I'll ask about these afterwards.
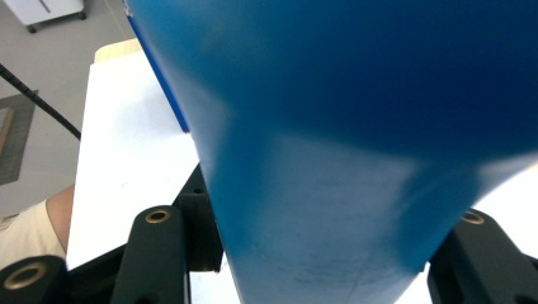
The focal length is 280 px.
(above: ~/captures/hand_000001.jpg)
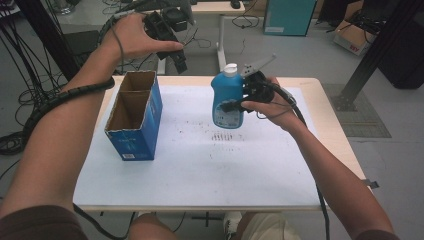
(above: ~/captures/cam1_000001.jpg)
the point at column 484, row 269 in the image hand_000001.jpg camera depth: 5.7 centimetres
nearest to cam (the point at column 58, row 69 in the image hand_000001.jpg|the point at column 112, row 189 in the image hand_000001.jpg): the point at column 112, row 189 in the image hand_000001.jpg
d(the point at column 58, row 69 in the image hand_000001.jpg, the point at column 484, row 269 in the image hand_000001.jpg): 218.7 centimetres
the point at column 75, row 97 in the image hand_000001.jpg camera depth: 152.0 centimetres
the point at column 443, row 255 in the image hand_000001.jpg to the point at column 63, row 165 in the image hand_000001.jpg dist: 155.8 centimetres
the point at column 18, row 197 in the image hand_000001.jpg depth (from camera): 117.9 centimetres
